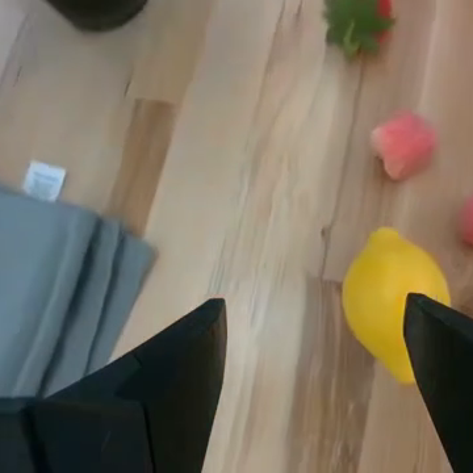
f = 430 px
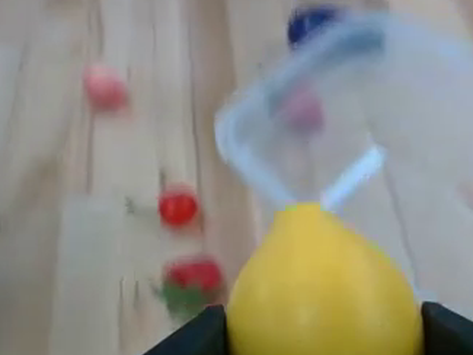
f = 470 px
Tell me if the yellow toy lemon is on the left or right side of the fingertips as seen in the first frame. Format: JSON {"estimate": "right"}
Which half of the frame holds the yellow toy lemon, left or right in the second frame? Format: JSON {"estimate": "right"}
